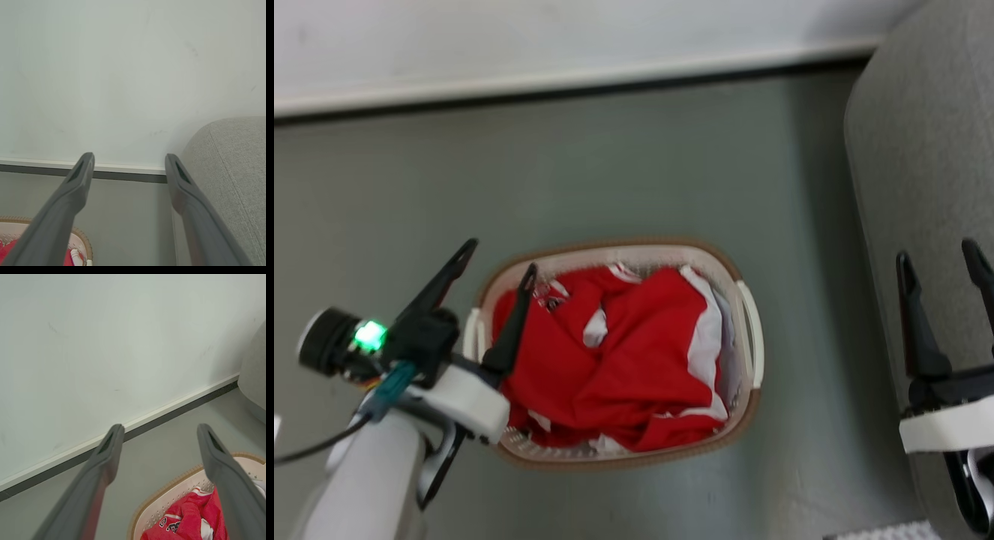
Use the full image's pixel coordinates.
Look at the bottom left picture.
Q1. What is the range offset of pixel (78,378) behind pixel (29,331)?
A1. 8.3 centimetres

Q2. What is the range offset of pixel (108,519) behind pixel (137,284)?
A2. 6.9 centimetres

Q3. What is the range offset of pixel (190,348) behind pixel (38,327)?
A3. 15.5 centimetres

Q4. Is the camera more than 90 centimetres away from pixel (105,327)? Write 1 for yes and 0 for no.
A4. 0

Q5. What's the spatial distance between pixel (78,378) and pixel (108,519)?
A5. 34.9 centimetres

